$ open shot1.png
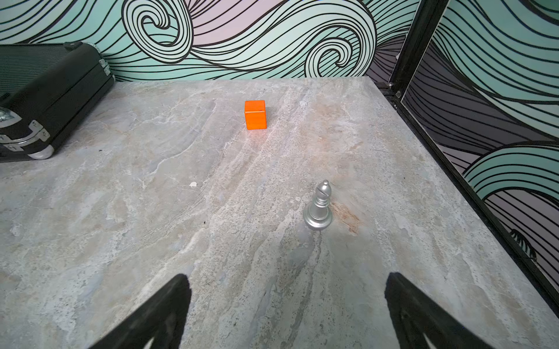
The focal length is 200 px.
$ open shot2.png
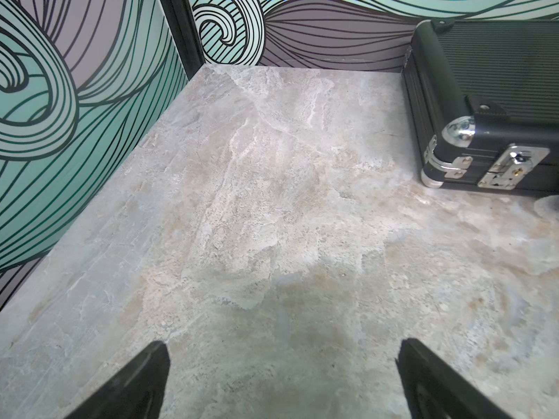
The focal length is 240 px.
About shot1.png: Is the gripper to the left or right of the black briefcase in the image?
Right.
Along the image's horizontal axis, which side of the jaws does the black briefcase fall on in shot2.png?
Right.
